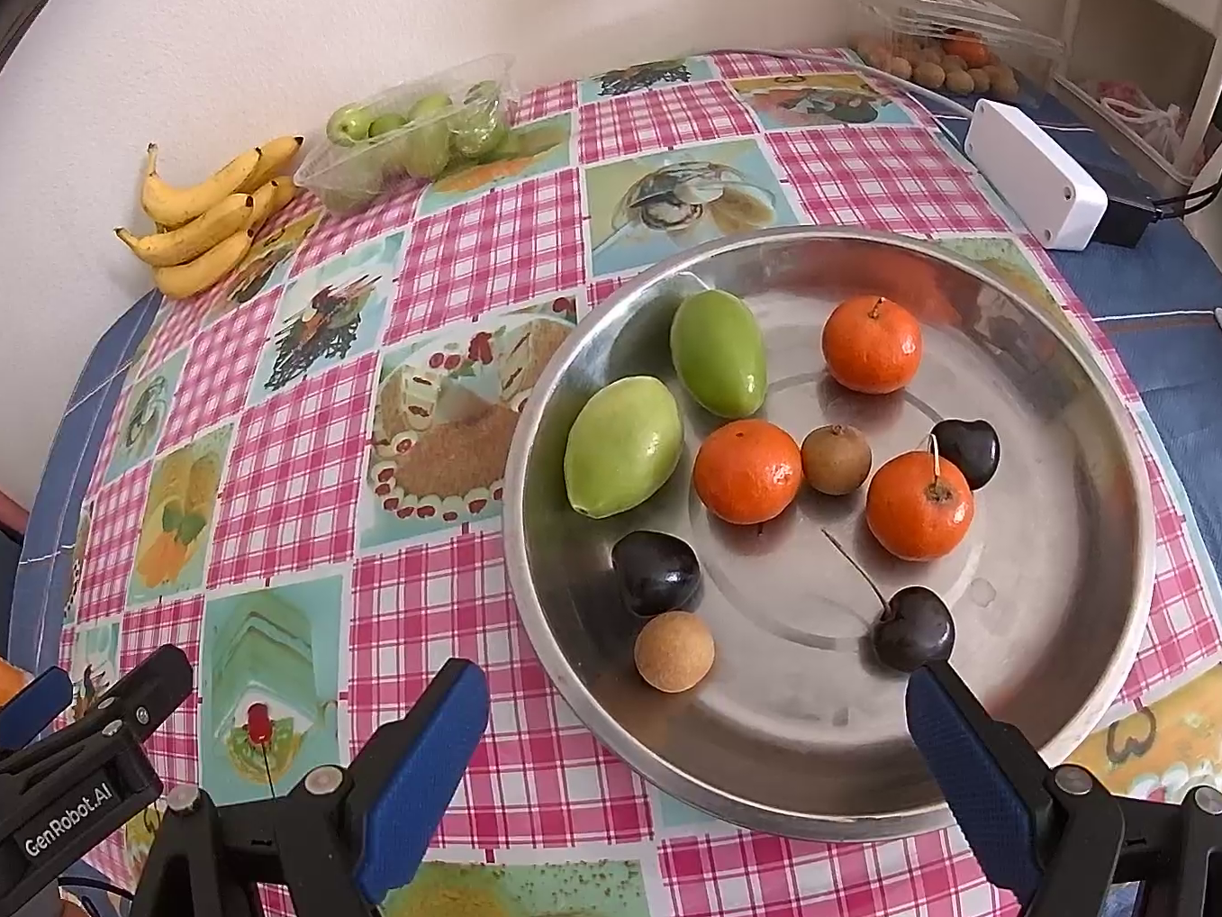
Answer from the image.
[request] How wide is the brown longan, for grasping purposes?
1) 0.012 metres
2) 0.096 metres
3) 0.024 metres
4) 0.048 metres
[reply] 3
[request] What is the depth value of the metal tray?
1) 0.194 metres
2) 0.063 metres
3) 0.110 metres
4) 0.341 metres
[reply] 1
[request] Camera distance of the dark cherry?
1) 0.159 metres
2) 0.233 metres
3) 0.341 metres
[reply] 1
